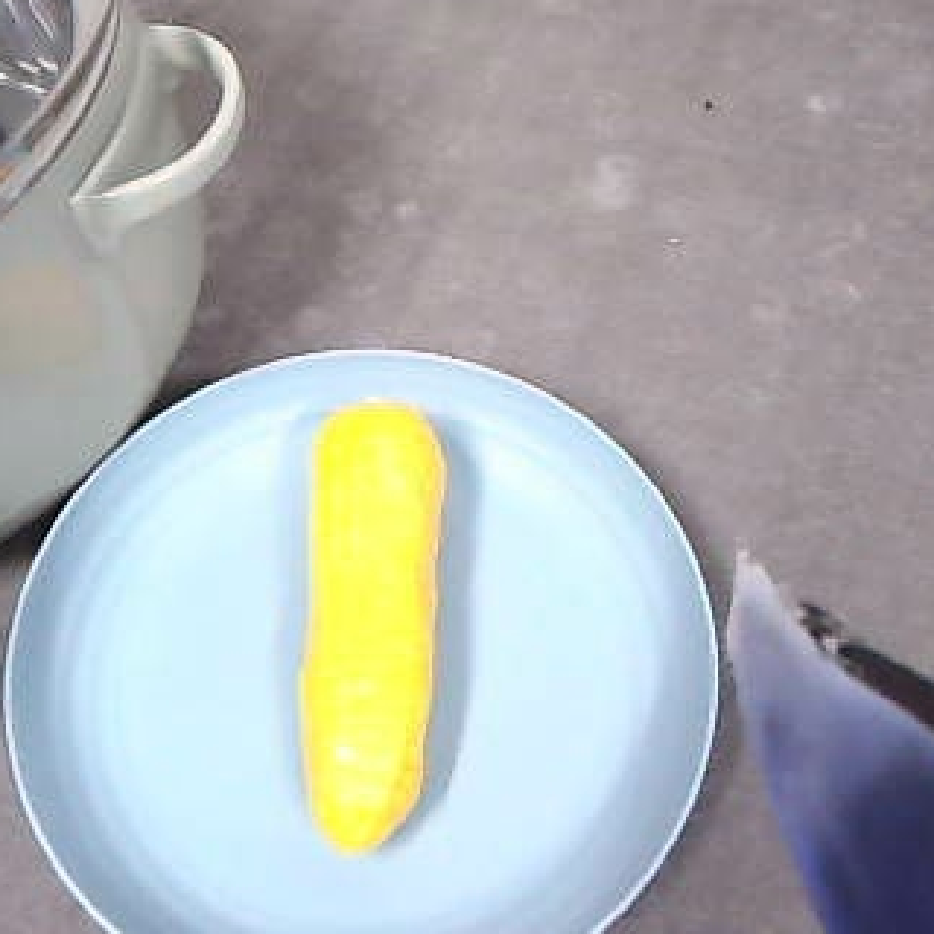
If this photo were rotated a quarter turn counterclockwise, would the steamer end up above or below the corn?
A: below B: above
A: below
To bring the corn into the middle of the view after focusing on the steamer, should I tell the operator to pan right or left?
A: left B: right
B: right
